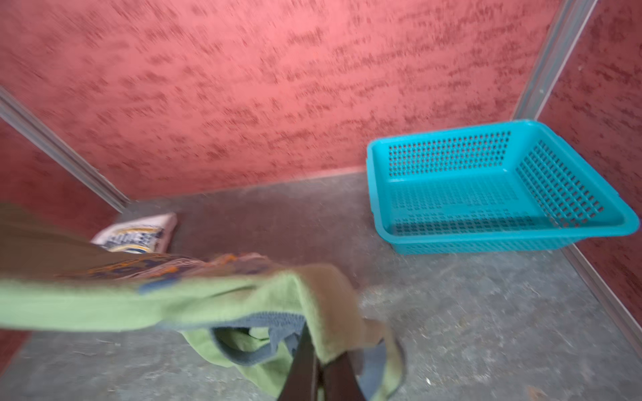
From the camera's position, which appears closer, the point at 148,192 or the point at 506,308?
the point at 506,308

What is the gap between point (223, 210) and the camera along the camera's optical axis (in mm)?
644

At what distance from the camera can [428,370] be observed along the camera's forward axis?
33.4 cm

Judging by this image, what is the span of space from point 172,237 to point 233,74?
1.417ft

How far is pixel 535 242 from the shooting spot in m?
0.361

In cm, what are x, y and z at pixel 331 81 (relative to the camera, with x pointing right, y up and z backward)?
(3.1, 23.1, -48.7)

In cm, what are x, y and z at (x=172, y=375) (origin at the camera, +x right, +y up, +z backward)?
(-25.7, -29.9, -39.9)

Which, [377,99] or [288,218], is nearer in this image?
[377,99]

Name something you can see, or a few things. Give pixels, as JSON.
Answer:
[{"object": "teal basket", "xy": [487, 243]}]

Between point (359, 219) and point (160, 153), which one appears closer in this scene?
point (359, 219)

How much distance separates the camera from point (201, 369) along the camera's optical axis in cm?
39.5

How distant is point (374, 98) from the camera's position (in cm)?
51.2

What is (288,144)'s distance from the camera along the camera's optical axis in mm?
607

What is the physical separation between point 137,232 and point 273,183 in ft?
1.239

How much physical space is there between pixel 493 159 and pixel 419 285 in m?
0.334

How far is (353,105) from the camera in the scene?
52.5 cm

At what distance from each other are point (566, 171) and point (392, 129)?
324mm

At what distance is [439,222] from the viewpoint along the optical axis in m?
0.479
